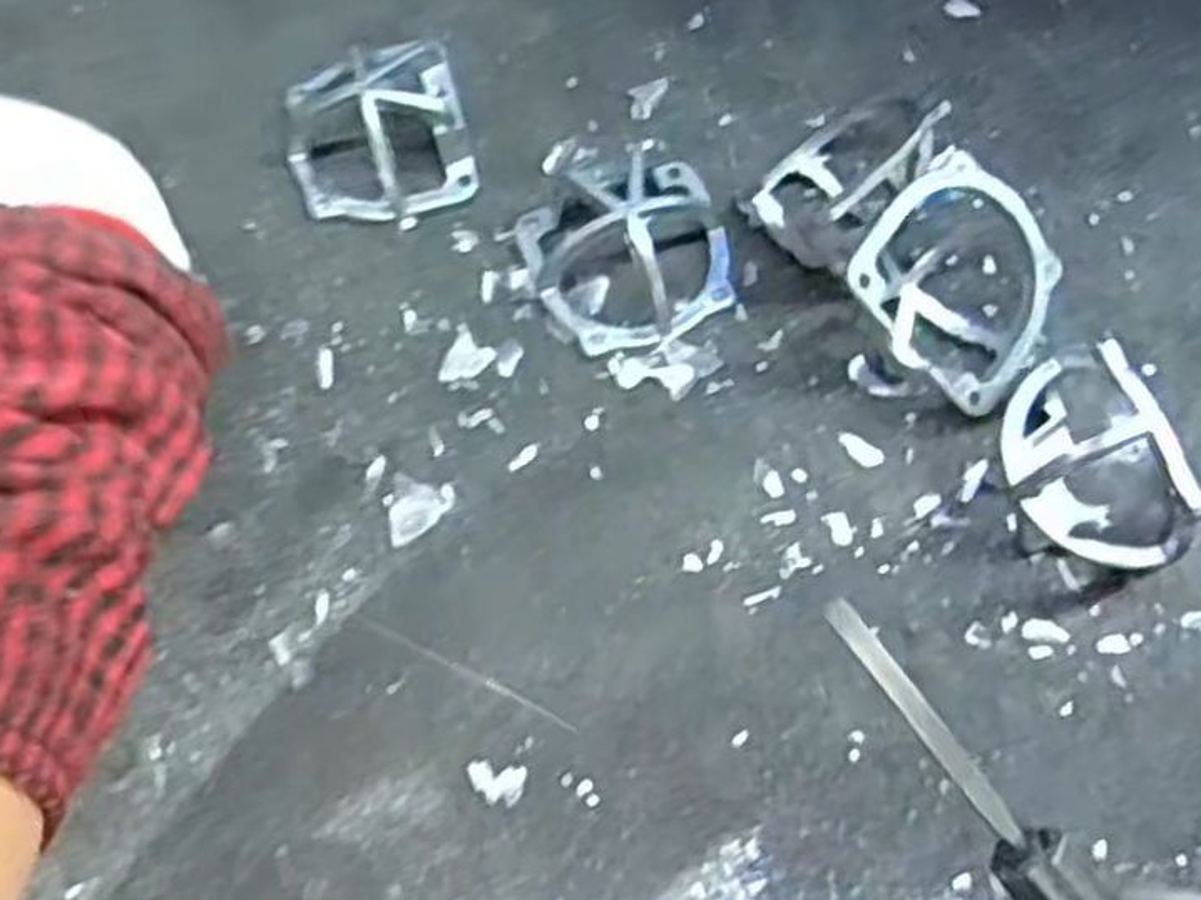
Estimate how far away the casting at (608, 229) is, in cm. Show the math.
Endpoints: (581, 161), (662, 346)
Physical span ≈ 8.3 cm
Apparent span = √((662 - 581)² + (346 - 161)²) = 202 px
Focal length ≈ 1190 px
Distance = focal length · physical span / apparent span = 1190 · 8.3 / 202 = 48.9 cm
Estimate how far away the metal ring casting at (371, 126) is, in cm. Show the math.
Endpoints: (286, 131), (469, 132)
Physical span ≈ 7.9 cm
Apparent span = √((469 - 286)² + (132 - 131)²) = 183 px
Distance = focal length · physical span / apparent span = 1190 · 7.9 / 183 = 51.4 cm
